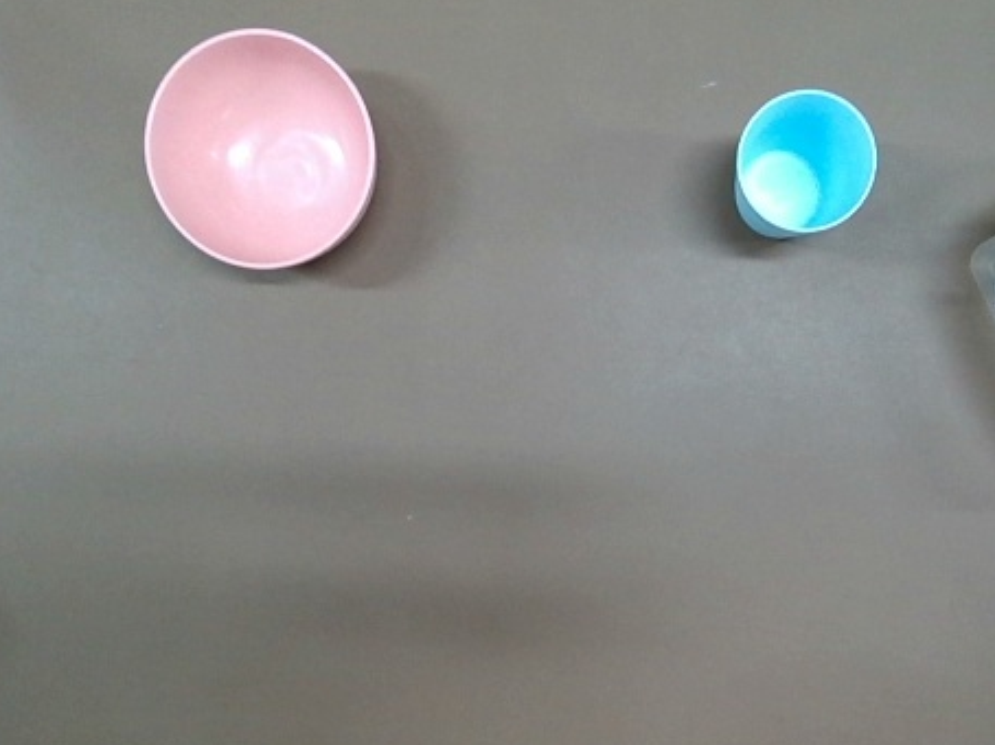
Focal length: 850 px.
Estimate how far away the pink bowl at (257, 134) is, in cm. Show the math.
True span ≈ 13.4 cm
Opposite edges: (180, 230), (341, 69)
Apparent span = √((341 − 180)² + (230 − 69)²) = 228 px
Distance = focal length × true span / apparent span = 850 × 13.4 / 228 = 50.0 cm
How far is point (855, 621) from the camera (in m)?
0.569
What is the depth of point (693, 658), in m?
0.573
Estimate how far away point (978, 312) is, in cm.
54.6
